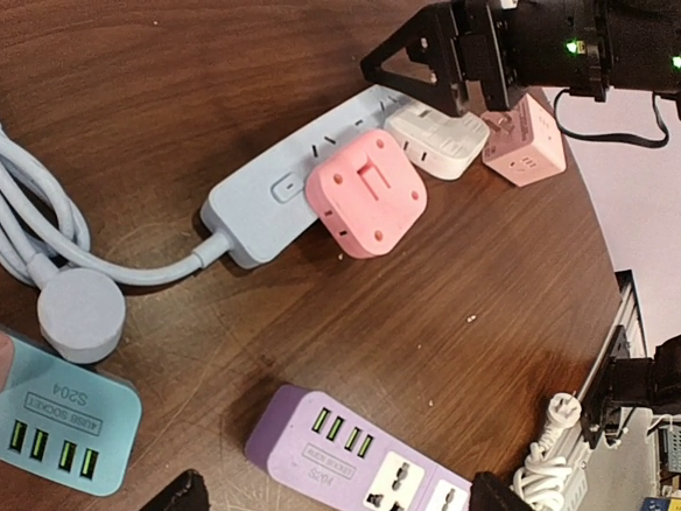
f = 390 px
If a horizontal line sweeps down the photo from its top edge, which would it touch first, the light blue power strip at x=61, y=422 or the pink adapter at x=366, y=193? Return JSON.
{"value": "the pink adapter"}

If the light blue power strip at x=61, y=422 is nudged a bit to the right in the camera view, does the horizontal gap between it and the white plug at x=442, y=145 shrink? Return JSON.
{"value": "yes"}

Is a rightward move in the image the correct choice for getting from the pink adapter at x=366, y=193 to the light blue power strip at x=61, y=422? Return JSON.
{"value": "no"}

If the camera moved only as far as the white plug at x=442, y=145 is away, would it still fall short of the light blue power strip at x=61, y=422? Return JSON.
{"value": "no"}

Suppose you list the objects from nearest to farthest relative to the camera. Is the pink adapter at x=366, y=193 listed earlier than the light blue power strip at x=61, y=422? Return JSON.
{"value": "no"}

Plotting raw top-origin pixel (x, y) centers on a standard y-up chart, which point sits nearer the chart's top, the pink adapter at x=366, y=193 or the light blue power strip at x=61, y=422? Return JSON.
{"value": "the light blue power strip"}

